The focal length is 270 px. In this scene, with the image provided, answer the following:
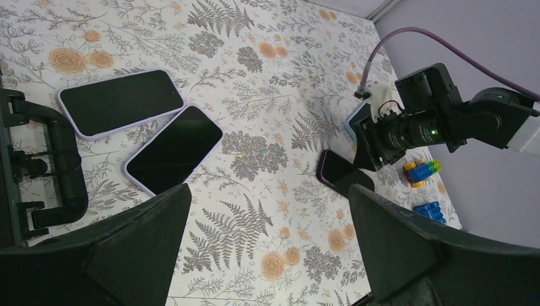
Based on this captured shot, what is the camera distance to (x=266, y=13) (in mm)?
626

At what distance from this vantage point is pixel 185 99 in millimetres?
440

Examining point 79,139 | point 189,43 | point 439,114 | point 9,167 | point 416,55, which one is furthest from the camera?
point 416,55

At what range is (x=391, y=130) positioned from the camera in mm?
472

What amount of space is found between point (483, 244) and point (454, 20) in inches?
35.95

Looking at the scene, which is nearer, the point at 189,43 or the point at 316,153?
the point at 189,43

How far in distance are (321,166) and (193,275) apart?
305 mm

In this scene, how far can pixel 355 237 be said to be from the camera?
53.5 cm

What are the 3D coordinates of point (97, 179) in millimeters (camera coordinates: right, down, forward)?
(-215, 29, 337)

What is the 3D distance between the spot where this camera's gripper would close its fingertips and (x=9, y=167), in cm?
26.8

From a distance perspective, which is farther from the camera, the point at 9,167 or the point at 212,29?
the point at 212,29

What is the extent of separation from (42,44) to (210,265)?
0.366m

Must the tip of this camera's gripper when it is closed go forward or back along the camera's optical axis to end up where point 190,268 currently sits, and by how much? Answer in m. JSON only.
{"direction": "forward", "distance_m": 0.210}

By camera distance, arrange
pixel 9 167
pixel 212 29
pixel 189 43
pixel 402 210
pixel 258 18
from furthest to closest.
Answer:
pixel 258 18
pixel 212 29
pixel 189 43
pixel 9 167
pixel 402 210

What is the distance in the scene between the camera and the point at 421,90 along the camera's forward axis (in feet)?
1.327

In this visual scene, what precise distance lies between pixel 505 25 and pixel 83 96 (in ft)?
2.999

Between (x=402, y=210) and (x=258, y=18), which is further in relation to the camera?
(x=258, y=18)

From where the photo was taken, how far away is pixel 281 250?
439 mm

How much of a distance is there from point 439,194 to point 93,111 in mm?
828

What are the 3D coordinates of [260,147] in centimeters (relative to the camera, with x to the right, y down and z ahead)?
(-1.9, -1.5, 48.7)

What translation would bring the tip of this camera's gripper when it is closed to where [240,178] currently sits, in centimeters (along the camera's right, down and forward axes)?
(-4.8, 1.7, 29.5)

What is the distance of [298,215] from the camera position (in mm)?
481

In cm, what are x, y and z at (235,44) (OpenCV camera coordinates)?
(-7.0, -21.9, 54.0)

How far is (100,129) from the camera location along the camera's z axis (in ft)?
1.137

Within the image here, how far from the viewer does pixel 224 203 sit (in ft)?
1.362

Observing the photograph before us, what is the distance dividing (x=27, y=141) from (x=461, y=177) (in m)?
0.957

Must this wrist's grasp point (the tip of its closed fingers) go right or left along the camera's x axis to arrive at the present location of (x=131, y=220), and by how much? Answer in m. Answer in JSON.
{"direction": "left", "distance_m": 0.045}
